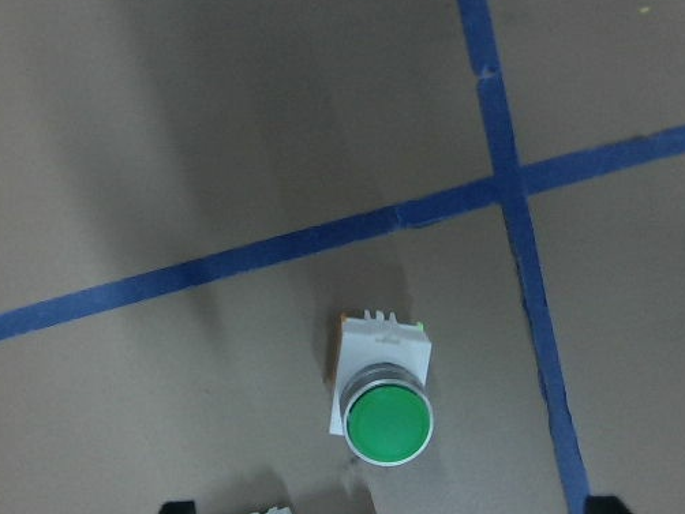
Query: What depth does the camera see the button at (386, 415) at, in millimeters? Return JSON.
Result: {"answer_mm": 181}
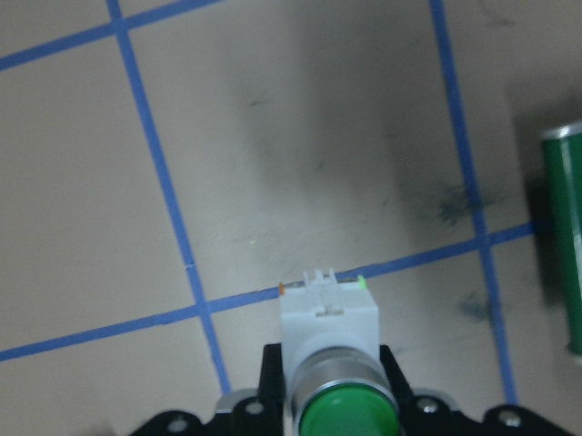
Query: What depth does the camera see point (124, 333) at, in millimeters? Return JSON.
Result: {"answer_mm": 376}
